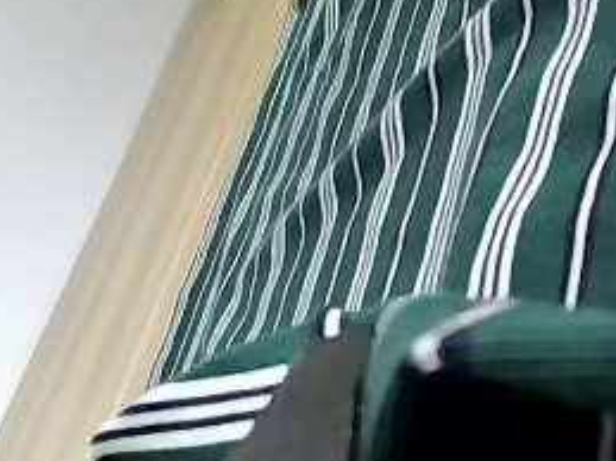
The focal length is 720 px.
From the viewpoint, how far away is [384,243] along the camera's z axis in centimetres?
21.8

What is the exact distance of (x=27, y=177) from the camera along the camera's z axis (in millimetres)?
743

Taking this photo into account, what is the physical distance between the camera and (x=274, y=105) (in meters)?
0.420

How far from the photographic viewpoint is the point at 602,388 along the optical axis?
59 mm

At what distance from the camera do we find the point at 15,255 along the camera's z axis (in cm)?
72.2

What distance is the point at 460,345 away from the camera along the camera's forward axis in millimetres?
65

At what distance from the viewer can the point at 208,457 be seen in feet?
0.376

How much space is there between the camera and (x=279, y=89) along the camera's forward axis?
425 millimetres

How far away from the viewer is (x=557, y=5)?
19.0 cm
